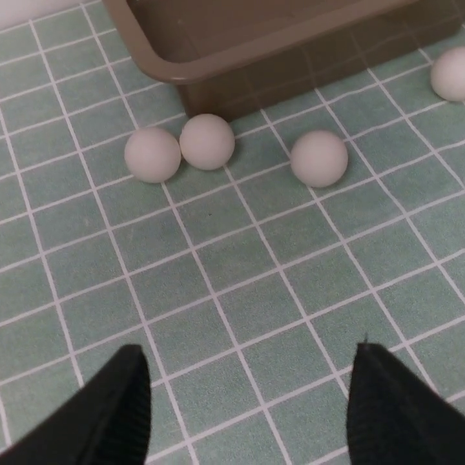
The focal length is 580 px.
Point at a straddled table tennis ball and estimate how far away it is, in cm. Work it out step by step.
Location: (458, 70)
Opposite edges: (459, 46), (459, 101)
Apparent size = 101 - 46 = 55 px
True size ≈ 3.9 cm
Depth = focal length × true size / apparent size = 580 × 3.9 / 55 = 41.1 cm
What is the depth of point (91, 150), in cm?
44.9
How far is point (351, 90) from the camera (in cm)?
46.7
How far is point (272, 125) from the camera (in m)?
0.45
